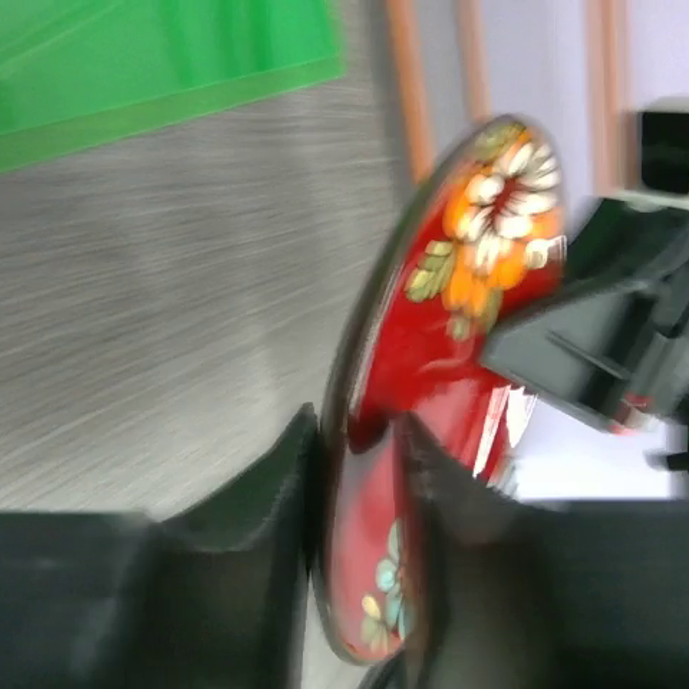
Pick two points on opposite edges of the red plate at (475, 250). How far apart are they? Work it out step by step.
Actual size ≈ 14.7 cm
Edges: (343, 654), (520, 122)
Size in pixels = sqrt((520 - 343)^2 + (654 - 122)^2) = 561 px
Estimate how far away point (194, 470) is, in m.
0.276
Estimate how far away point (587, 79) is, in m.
0.576
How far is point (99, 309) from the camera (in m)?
0.229
